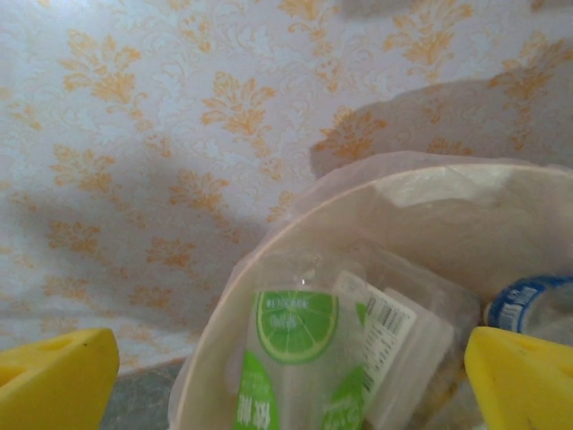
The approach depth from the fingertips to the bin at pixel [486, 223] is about 0.14m.
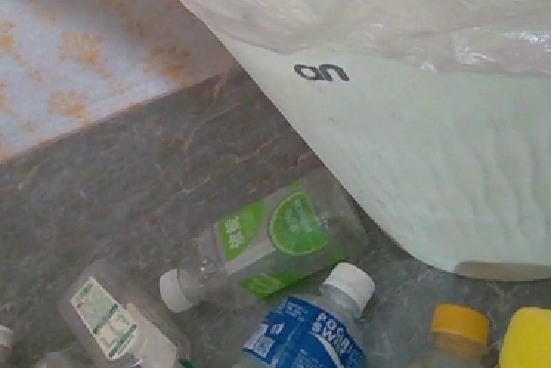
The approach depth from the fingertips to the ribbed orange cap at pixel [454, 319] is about 0.17m.
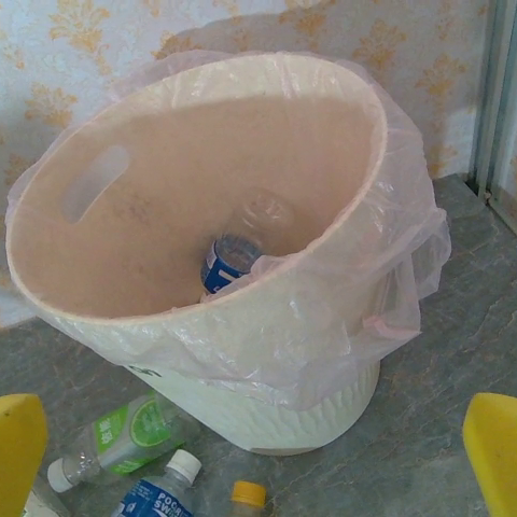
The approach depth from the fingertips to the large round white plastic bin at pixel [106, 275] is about 0.26m.
